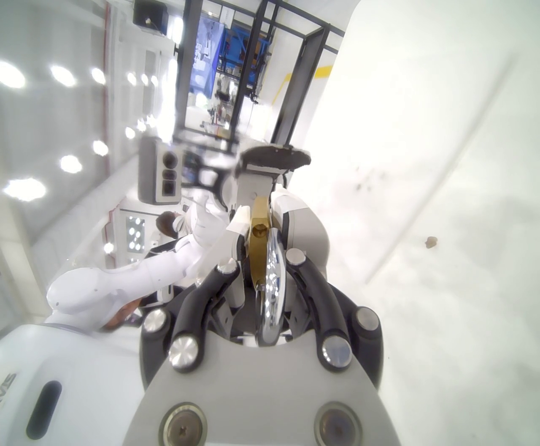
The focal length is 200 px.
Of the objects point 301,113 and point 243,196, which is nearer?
point 243,196

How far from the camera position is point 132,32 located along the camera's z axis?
3584mm

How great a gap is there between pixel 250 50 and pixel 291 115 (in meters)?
0.403

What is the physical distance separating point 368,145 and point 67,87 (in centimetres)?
467.1

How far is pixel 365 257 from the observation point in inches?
11.61

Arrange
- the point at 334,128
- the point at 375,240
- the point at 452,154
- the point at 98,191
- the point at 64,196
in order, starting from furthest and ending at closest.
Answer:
the point at 98,191 → the point at 64,196 → the point at 334,128 → the point at 375,240 → the point at 452,154

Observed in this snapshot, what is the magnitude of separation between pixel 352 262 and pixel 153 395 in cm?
31.7

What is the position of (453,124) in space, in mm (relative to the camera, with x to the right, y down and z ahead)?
(199, -97, 205)

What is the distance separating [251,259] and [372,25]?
19.20 inches

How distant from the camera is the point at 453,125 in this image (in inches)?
8.04

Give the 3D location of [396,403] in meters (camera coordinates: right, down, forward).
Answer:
(0.145, 0.213, 0.211)

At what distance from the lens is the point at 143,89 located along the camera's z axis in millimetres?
4493

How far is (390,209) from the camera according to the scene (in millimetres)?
267

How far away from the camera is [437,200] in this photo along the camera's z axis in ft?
0.696

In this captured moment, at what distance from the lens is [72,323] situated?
0.356 meters

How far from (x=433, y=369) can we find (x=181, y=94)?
1419 millimetres

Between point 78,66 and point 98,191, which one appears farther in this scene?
point 98,191

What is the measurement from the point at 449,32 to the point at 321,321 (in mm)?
353

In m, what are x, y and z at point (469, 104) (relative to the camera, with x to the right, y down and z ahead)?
(0.206, -0.113, 0.191)

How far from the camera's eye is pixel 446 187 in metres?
0.205

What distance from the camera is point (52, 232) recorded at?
3.247 meters

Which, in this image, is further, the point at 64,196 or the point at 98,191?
the point at 98,191

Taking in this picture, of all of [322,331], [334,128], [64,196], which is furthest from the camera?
[64,196]
